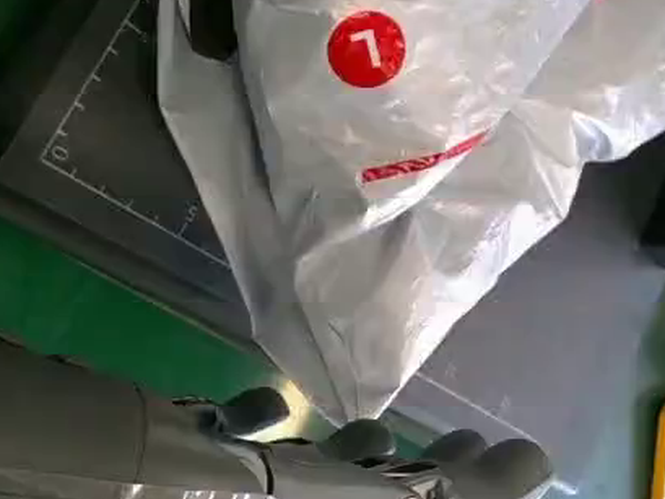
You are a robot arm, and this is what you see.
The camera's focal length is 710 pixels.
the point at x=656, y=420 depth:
48.5 cm.
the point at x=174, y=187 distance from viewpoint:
21.8 cm.
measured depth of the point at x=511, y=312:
32.2 cm.
